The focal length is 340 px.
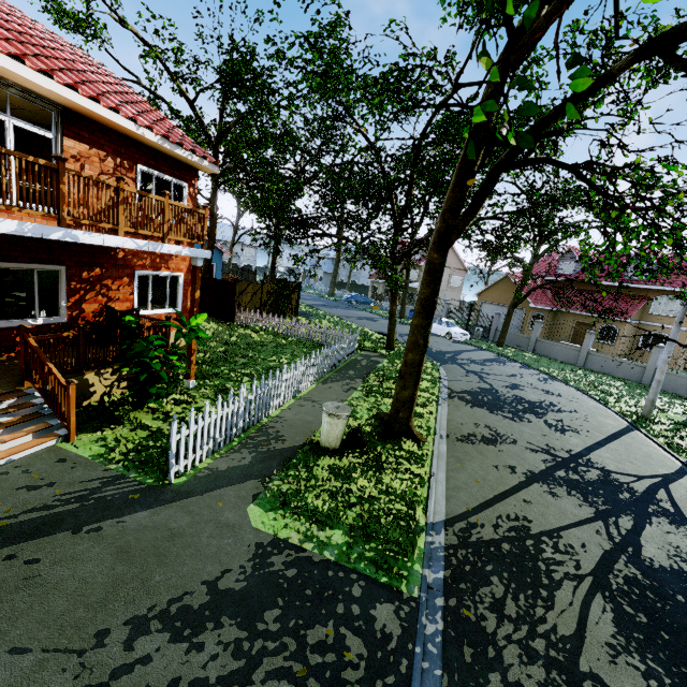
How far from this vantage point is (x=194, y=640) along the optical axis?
352 cm

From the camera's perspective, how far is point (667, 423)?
13.2m

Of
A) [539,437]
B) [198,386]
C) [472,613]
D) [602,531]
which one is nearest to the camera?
[472,613]

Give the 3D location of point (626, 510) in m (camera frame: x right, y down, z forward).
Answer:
(5.94, 3.50, 7.21)

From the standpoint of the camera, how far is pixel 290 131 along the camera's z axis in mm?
13539

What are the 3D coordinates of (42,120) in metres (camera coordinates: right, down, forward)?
(-8.33, -6.17, 9.51)

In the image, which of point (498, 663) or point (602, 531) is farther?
point (602, 531)

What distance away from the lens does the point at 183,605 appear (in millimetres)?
3830

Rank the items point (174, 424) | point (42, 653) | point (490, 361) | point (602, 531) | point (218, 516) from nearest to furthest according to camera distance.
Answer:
point (42, 653)
point (218, 516)
point (174, 424)
point (602, 531)
point (490, 361)

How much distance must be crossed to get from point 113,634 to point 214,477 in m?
2.71

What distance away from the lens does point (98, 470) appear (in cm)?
570

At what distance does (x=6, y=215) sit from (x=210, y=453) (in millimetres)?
6670

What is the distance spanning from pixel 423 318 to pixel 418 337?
48 cm

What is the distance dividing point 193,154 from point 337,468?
34.5 ft

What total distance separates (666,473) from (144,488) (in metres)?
12.5

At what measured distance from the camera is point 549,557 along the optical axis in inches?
219

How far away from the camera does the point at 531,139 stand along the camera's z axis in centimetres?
213

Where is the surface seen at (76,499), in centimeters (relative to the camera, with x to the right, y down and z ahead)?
(-392, 229, 504)

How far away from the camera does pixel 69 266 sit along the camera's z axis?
8.64 meters

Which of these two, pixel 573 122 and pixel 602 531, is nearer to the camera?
pixel 602 531

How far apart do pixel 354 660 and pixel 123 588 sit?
8.83 feet

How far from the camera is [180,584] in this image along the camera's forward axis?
4062mm

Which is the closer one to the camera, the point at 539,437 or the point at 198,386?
the point at 198,386
